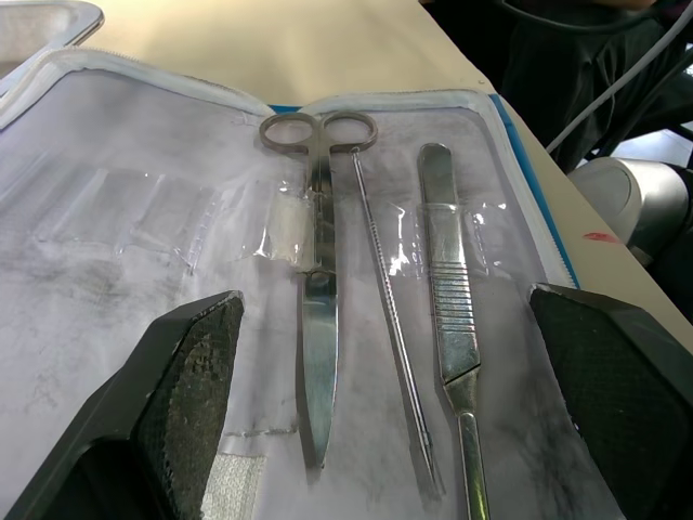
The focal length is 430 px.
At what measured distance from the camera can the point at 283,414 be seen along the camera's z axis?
0.308 feet

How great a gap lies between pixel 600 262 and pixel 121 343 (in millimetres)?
131

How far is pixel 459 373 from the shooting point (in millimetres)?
97

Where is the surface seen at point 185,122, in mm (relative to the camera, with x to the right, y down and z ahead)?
(-63, -53, 163)

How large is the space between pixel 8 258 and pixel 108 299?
30 mm

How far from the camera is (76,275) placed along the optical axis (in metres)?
0.107

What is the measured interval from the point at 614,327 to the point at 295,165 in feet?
0.370

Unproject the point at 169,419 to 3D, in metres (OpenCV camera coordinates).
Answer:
(-0.026, 0.023, 0.061)

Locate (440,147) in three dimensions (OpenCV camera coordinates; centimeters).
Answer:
(3.4, -4.1, 15.6)

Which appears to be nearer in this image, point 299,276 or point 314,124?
point 299,276

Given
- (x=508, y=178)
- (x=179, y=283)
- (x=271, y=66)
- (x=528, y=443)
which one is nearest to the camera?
(x=528, y=443)

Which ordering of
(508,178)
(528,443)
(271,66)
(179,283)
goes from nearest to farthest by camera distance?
(528,443) → (179,283) → (508,178) → (271,66)

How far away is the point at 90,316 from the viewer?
3.92 inches

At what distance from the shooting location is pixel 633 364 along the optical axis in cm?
6.5

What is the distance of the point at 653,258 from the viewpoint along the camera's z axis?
0.288m

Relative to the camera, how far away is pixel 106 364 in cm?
9.2

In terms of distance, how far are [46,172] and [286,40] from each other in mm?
188

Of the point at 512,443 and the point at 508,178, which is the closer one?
the point at 512,443

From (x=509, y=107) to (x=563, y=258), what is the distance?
3.41 inches

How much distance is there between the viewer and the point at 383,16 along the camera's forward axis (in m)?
0.287

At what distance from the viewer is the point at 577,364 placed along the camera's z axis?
0.260 ft

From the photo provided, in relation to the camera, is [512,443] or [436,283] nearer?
[512,443]
